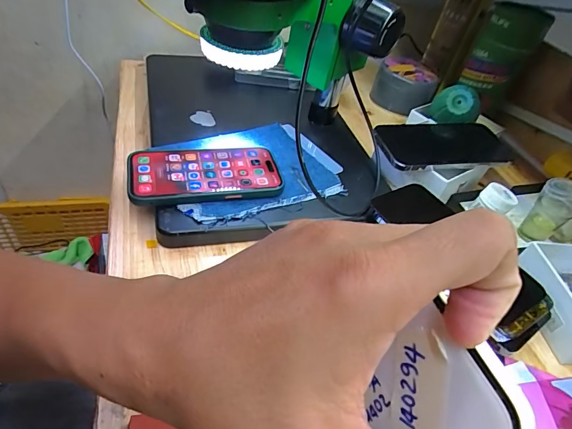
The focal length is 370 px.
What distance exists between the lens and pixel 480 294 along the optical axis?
11.9 centimetres

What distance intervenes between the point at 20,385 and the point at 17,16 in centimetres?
52.8

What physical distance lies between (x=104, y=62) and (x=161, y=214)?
1.488 feet

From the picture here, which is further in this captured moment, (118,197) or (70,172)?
(70,172)

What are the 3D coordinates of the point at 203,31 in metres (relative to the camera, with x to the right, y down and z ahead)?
(-0.072, -0.157, 0.323)

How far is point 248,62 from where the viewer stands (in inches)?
12.24

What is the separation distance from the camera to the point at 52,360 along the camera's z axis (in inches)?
5.37

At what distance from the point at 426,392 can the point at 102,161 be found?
2.577 ft

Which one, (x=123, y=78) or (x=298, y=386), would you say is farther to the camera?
(x=123, y=78)

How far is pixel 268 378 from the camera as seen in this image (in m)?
0.10

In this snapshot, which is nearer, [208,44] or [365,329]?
[365,329]

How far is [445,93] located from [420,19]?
0.27 m

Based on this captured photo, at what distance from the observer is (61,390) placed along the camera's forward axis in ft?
1.10

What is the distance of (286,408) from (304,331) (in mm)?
23

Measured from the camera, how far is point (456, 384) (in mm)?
123

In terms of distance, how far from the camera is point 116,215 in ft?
1.17

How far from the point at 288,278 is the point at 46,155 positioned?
79.1 centimetres

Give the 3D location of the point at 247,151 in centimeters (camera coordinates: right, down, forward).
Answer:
(-4.2, -6.6, 39.5)

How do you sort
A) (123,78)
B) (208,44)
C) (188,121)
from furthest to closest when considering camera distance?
(123,78) → (188,121) → (208,44)

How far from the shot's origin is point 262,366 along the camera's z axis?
0.11m

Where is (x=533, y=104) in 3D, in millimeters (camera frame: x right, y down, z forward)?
(349, -155, 545)

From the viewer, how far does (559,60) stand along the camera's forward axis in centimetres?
49.7

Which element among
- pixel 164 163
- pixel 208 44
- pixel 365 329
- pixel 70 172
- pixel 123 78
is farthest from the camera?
pixel 70 172
